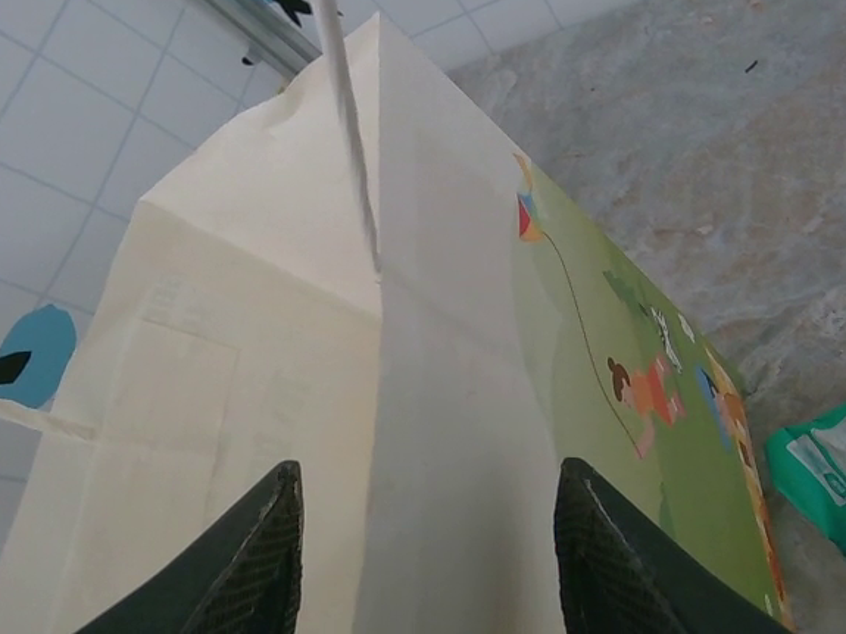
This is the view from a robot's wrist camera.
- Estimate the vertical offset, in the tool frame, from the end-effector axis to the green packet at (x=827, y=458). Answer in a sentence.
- The up/down move of the end effector in its own frame that lines it up with the green packet at (x=827, y=458) is 0.098 m down.
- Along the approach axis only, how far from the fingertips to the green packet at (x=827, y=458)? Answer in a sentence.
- The remaining forward travel before the fingers are even with the green packet at (x=827, y=458) is 0.114 m.
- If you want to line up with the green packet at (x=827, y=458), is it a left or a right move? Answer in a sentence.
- Relative to the gripper, the green packet at (x=827, y=458) is on the right.
